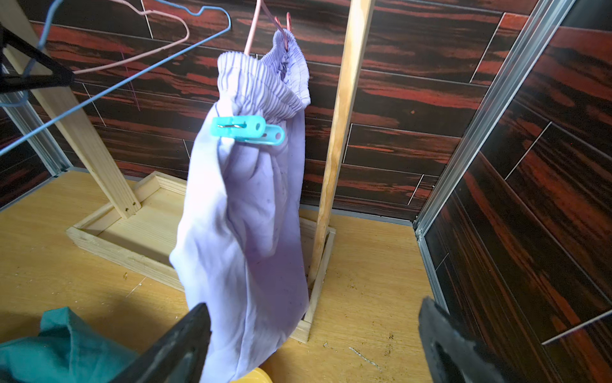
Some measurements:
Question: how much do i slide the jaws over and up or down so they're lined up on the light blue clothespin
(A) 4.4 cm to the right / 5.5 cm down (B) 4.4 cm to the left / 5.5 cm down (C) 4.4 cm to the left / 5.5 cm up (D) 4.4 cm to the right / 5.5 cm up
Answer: C

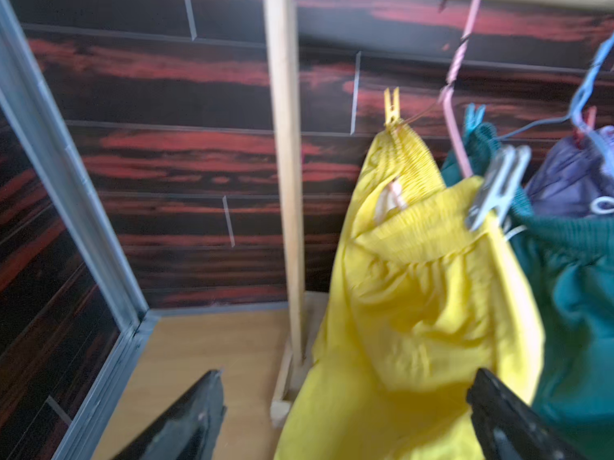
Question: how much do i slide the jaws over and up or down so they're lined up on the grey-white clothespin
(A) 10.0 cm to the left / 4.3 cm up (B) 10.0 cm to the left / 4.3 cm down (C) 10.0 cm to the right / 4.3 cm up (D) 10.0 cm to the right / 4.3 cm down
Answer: C

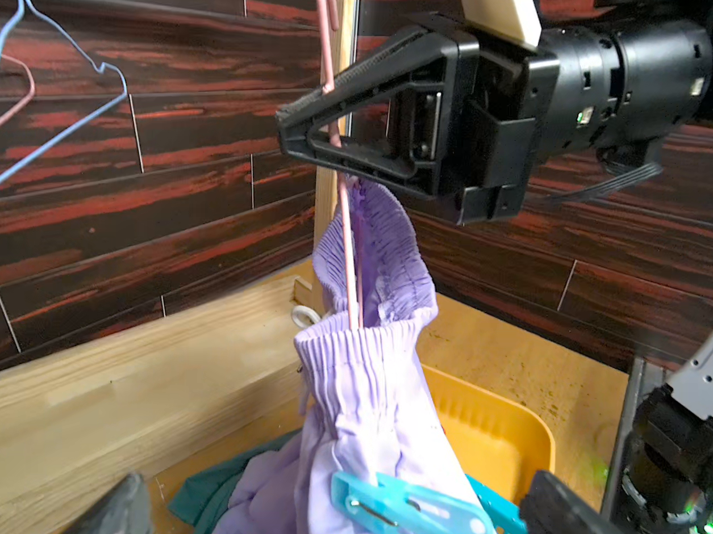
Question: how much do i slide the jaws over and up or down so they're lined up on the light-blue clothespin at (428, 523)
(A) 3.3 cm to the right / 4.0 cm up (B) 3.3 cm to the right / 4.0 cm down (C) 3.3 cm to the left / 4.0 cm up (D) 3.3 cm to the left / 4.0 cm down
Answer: B

